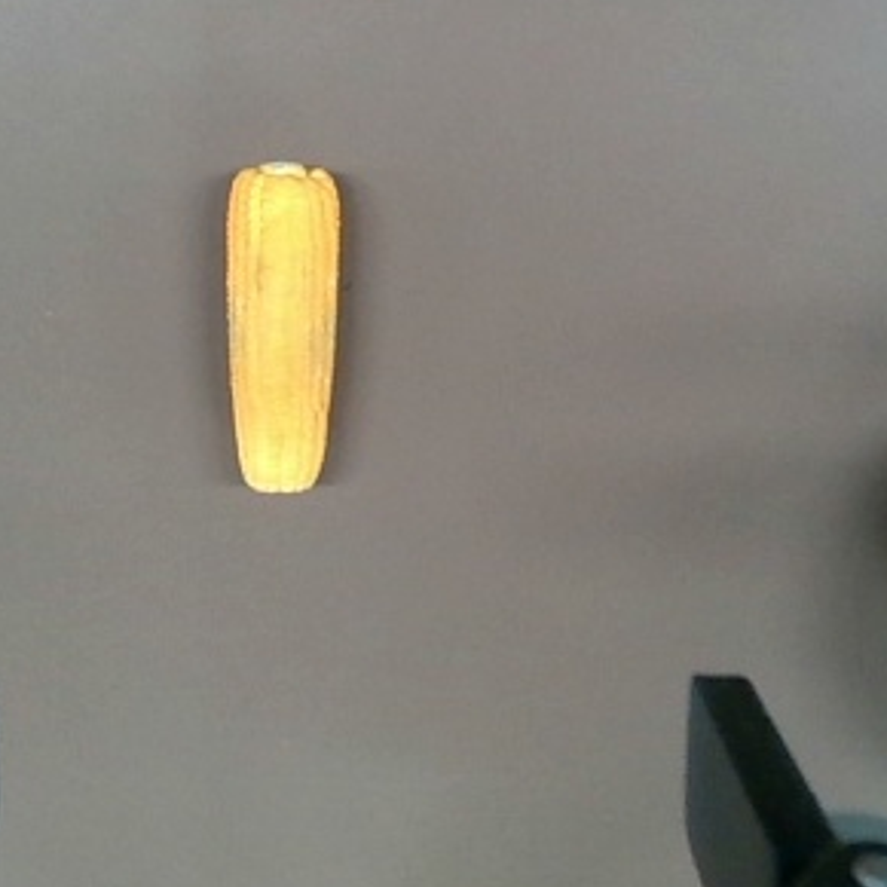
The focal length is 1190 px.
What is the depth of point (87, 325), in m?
0.58
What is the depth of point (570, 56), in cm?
56.5
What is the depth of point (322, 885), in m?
0.64
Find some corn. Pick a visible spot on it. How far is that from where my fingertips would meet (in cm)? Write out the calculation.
Where the fingertips would meet: pixel (351, 701), depth ~ 16.4 cm
Corn: pixel (282, 221), depth ~ 52.6 cm
Forward = object depth - fingertip depth = 52.6 - 16.4 = 36.2 cm
Right of the fingertips ~ -5.4 cm
Down from the fingertips ~ -8.2 cm
Total distance = sqrt(forward**2 + right**2 + down**2) = sqrt(36.2**2 + (-5.4)**2 + (-8.2)**2) = 37.5 cm
